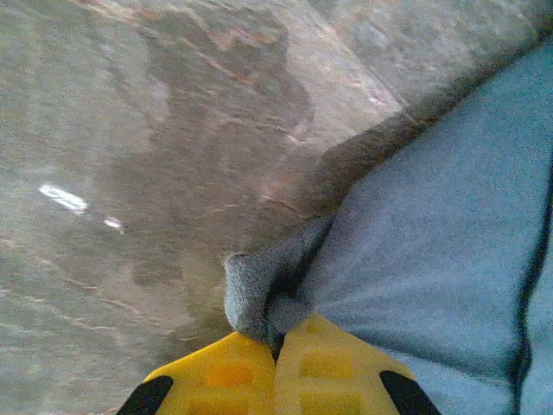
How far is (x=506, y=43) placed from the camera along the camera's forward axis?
0.078 metres

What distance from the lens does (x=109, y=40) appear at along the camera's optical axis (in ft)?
0.218

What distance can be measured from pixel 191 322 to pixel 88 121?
58 millimetres

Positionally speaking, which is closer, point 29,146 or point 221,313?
point 29,146

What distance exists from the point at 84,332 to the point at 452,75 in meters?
0.114

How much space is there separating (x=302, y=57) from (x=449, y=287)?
0.074 metres

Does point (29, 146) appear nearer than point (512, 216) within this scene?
Yes

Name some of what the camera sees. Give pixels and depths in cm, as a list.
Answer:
- slate-blue t-shirt (259, 290): 7.6 cm

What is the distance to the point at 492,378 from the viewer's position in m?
0.111

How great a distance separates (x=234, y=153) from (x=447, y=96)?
0.052m

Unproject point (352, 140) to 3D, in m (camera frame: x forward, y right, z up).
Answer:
(0.081, 0.019, 0.016)

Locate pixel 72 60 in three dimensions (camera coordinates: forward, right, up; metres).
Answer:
(0.067, -0.040, 0.029)

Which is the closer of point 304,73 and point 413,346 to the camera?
point 304,73

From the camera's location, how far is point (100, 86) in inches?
2.73

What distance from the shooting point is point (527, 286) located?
0.331 feet

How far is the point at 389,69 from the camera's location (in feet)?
0.251

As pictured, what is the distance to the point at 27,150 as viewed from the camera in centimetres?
7.2

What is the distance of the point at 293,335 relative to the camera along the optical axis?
0.248 ft
